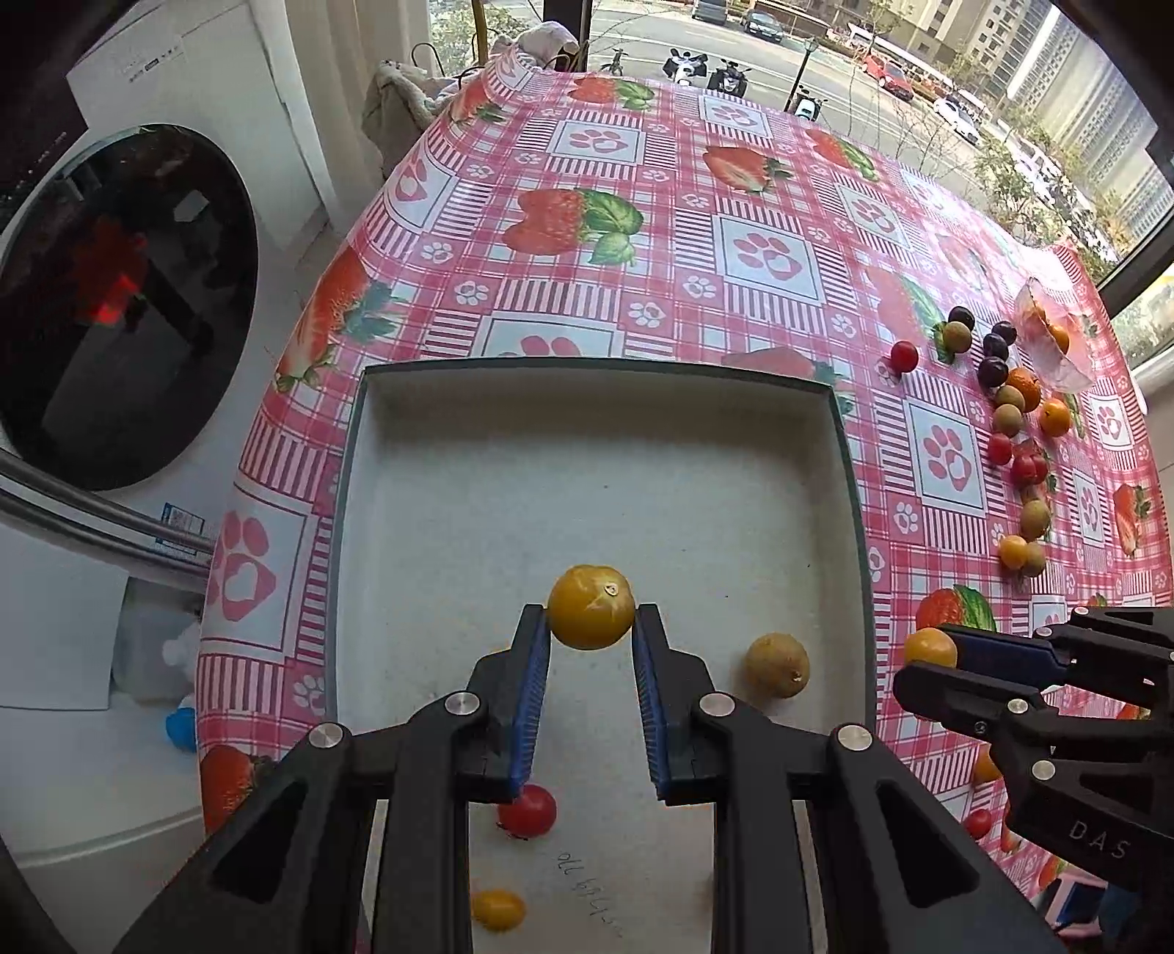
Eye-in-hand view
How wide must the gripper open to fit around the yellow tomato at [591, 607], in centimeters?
approximately 2.3 cm
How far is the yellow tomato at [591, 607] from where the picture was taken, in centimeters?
approximately 11.2 cm
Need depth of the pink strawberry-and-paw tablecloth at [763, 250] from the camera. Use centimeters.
approximately 25.4 cm
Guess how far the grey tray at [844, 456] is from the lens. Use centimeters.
approximately 18.3 cm
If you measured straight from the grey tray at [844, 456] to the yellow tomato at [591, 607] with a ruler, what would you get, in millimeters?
approximately 143 mm
